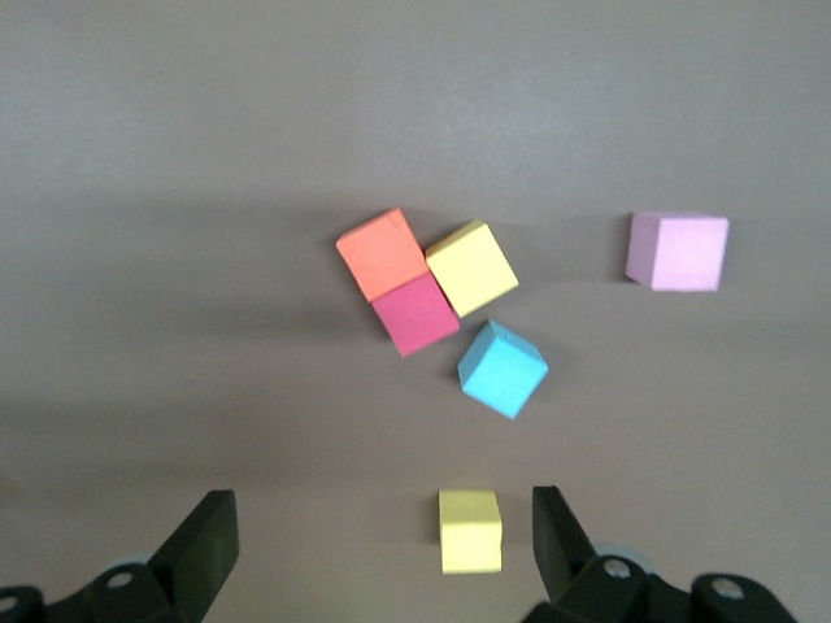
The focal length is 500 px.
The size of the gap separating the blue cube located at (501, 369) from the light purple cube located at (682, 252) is 112 millimeters.
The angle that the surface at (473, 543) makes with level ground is 1°.
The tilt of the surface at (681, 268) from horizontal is 1°.
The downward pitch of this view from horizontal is 74°.
